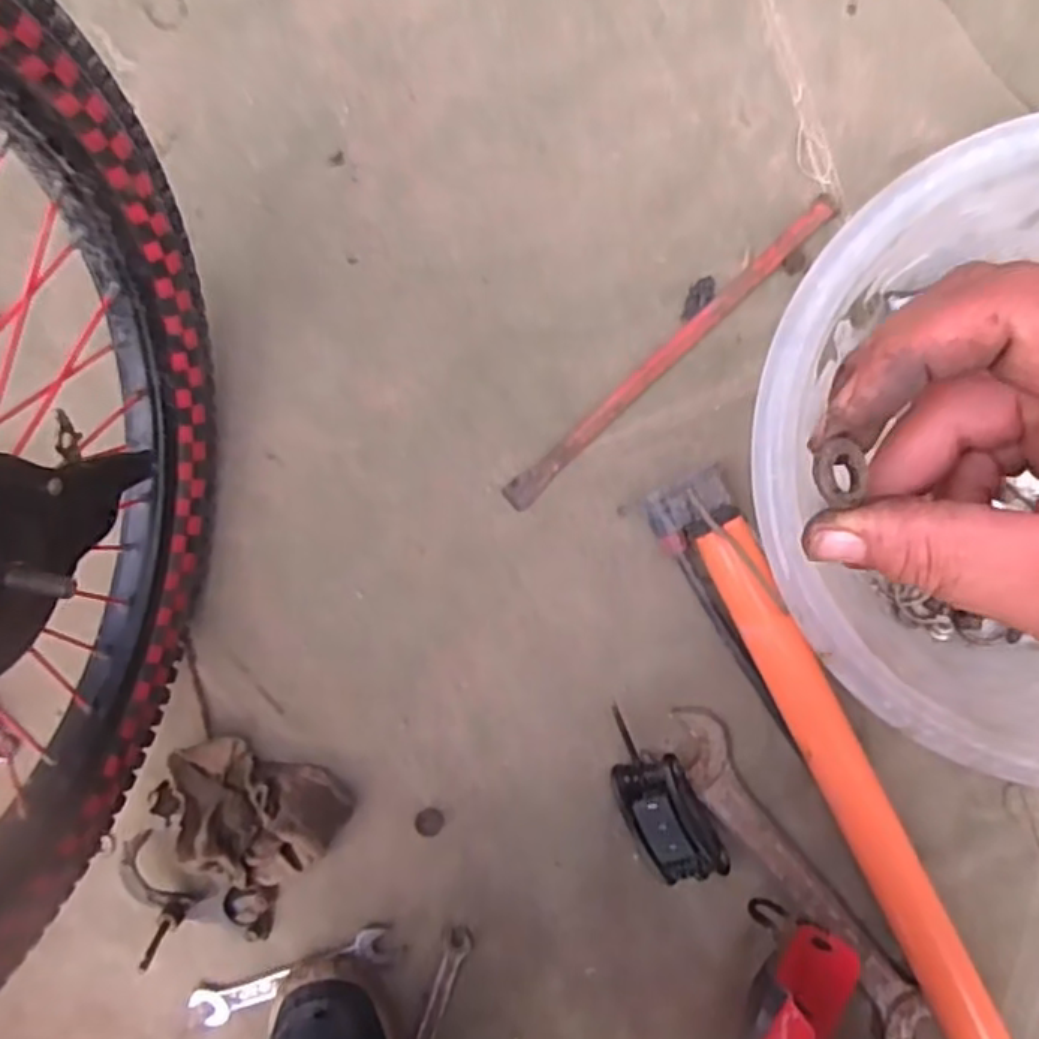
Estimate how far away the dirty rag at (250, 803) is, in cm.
59.1
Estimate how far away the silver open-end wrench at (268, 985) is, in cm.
61.6
